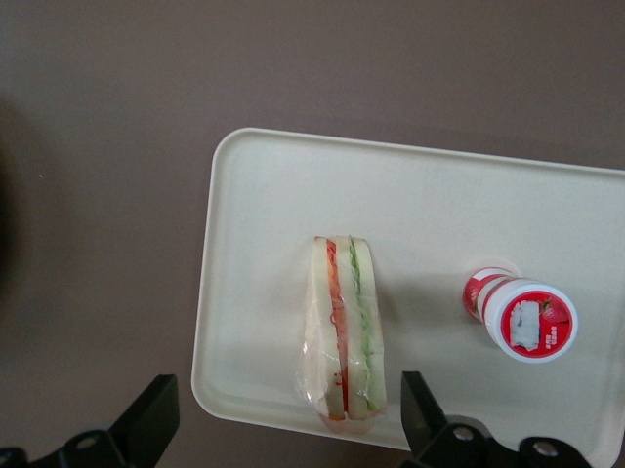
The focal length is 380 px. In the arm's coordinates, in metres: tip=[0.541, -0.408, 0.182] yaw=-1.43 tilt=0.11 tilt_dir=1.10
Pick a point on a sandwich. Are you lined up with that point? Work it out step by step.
Sandwich: pixel (345, 328)
Going straight down, the gripper lands at: (313, 291)
Offset right in the picture ≈ 0.024 m
Offset up in the picture ≈ -0.020 m
Picture right, in the arm's axes = (cos(yaw), sin(yaw)) = (cos(-1.43), sin(-1.43)) = (0.140, -0.990)
Picture up, in the arm's axes = (-sin(yaw), cos(yaw)) = (0.990, 0.140)
Move = offset right × picture right + offset up × picture up = 0.024 × (0.140, -0.990) + (-0.020) × (0.990, 0.140) = (-0.016, -0.027) m
New position = tip + move = (0.541, -0.408) + (-0.016, -0.027) = (0.525, -0.435) m
Distance to move = √((-0.016)² + (-0.027)²) = 0.031 m
Lined up (within 0.02 m)? 0.031 ≥ 0.02, so no
